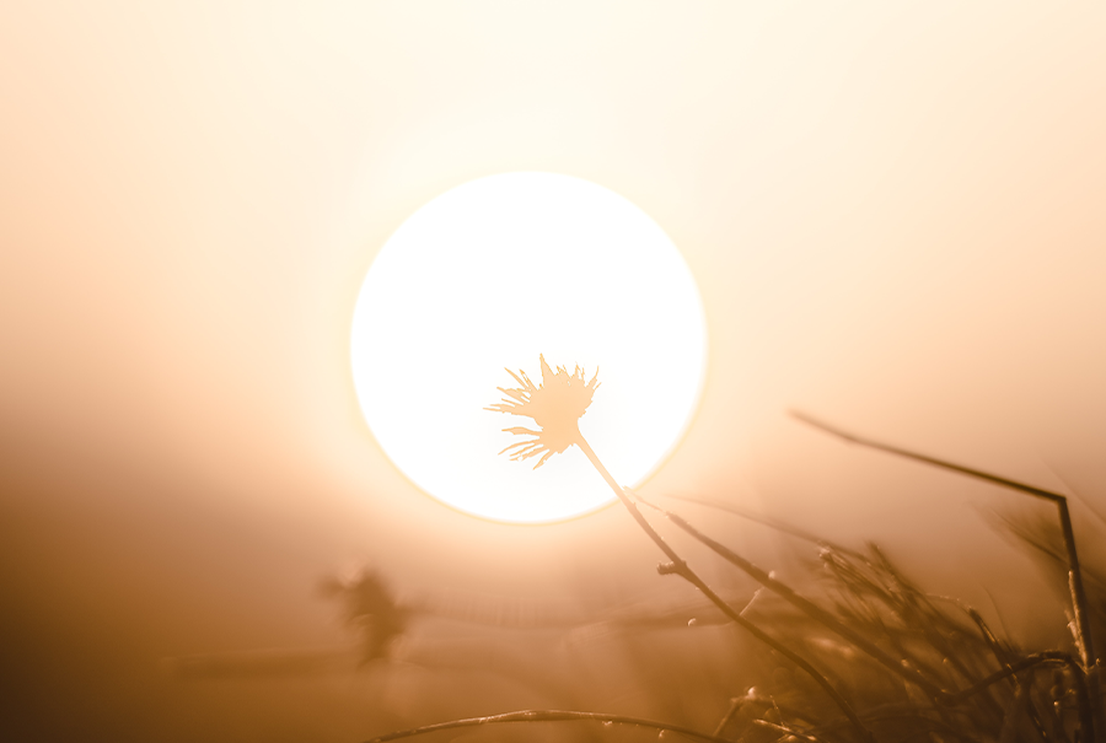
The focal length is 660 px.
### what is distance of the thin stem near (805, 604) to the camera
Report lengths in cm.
9.9 cm

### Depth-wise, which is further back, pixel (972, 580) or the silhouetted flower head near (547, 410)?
pixel (972, 580)

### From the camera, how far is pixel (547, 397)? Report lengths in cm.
13.3 cm

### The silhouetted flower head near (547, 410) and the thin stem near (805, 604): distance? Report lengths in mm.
58 mm

